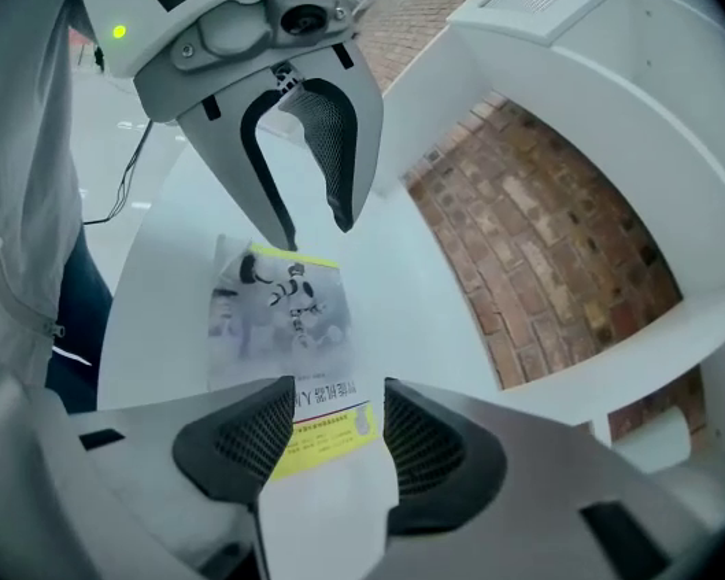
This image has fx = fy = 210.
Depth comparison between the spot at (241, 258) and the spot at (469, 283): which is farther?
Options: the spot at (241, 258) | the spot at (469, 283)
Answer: the spot at (469, 283)
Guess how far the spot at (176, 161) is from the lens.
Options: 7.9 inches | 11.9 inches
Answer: 7.9 inches
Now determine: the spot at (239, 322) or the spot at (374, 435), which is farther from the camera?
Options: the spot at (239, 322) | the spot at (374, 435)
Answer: the spot at (374, 435)
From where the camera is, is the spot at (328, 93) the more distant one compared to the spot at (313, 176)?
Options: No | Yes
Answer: No
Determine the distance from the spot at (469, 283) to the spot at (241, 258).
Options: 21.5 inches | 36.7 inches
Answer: 21.5 inches
